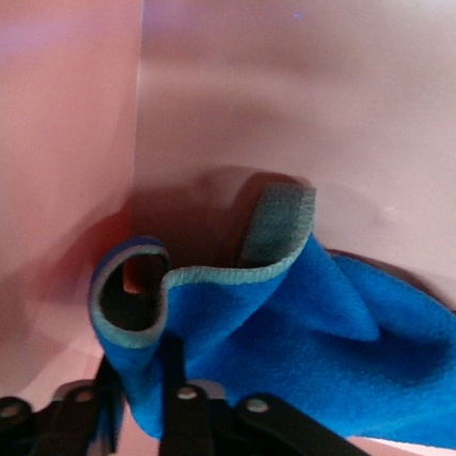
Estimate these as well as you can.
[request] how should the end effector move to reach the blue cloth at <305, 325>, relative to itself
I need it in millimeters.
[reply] Right 64 mm / up 12 mm / forward 5 mm.
